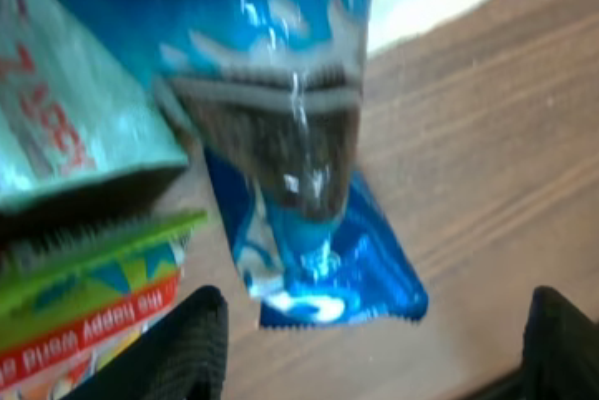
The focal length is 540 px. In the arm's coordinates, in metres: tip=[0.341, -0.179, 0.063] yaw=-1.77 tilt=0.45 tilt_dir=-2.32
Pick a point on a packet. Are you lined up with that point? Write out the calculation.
Packet: at (314, 261)
Where the gripper would land: (266, 97)
Offset right in the image ≈ 0.000 m
Offset up in the image ≈ -0.027 m
Image right, in the arm's axes = (cos(yaw), sin(yaw)) = (cos(-1.77), sin(-1.77)) = (-0.198, -0.980)
Image up, in the arm's axes = (-sin(yaw), cos(yaw)) = (0.980, -0.198)
Move = offset right × image right + offset up × image up = 0.000 × (-0.198, -0.980) + (-0.027) × (0.980, -0.198) = (-0.026, 0.005) m
Goal = tip + move = (0.341, -0.179) + (-0.026, 0.005) = (0.315, -0.174) m
Distance to move = √((-0.026)² + 0.005²) = 0.026 m
Lined up (within 0.02 m)? 0.026 ≥ 0.02, so no
